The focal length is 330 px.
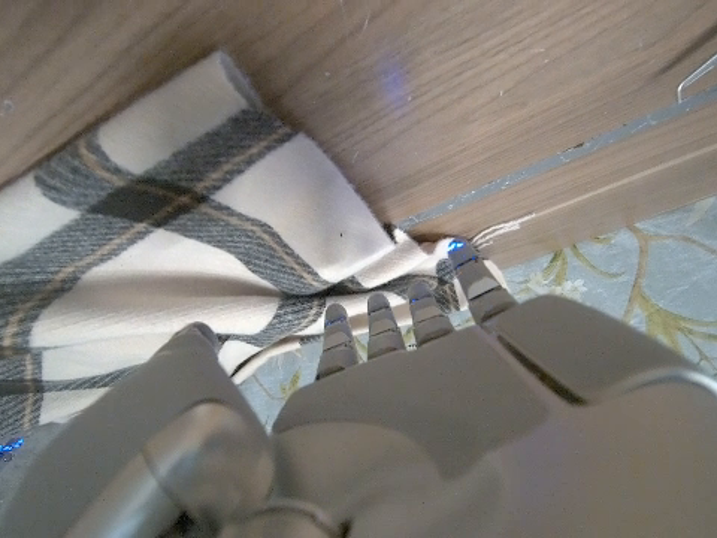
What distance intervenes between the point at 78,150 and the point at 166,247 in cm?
8.4

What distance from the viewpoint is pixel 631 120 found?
23.3 cm

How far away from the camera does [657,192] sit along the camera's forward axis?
37.0 centimetres

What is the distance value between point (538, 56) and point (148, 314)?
264mm

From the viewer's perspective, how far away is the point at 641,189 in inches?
13.75

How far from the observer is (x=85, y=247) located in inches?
7.29

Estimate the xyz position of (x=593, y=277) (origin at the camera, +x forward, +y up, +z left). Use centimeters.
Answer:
(46.1, -1.1, -32.0)

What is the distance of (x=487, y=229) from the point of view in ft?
1.107

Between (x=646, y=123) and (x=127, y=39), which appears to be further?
(x=646, y=123)

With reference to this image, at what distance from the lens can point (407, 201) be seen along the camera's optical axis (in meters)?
0.250

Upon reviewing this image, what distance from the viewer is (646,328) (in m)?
0.425

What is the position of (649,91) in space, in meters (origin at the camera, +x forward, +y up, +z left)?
(0.210, 0.099, -0.177)

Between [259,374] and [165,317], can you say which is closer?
[165,317]

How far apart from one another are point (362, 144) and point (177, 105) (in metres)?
0.091

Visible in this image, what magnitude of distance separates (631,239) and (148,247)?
0.559 metres

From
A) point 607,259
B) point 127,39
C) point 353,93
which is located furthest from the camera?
point 607,259

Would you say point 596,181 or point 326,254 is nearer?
point 326,254

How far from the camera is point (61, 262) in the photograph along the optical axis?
0.193 m

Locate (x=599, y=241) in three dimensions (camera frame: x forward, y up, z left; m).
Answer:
(0.471, 0.035, -0.334)

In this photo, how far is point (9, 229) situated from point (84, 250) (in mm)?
32

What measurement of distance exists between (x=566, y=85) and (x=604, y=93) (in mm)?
33

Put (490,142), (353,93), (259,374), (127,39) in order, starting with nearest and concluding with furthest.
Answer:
(127,39) < (353,93) < (490,142) < (259,374)

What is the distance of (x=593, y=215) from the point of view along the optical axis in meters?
0.388
